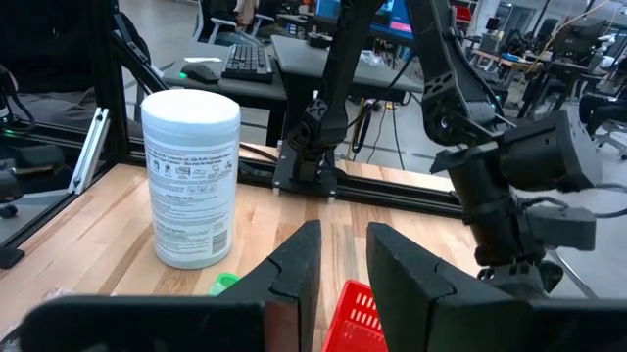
The z-distance from the camera to the spot at (x=416, y=121) is 162.2 inches.
The depth of the spot at (x=90, y=270) is 15.5 inches.
Measured from the camera, the spot at (x=529, y=91) is 172.2 inches away.
Looking through the camera, the spot at (x=431, y=190) is about 27.7 inches away.
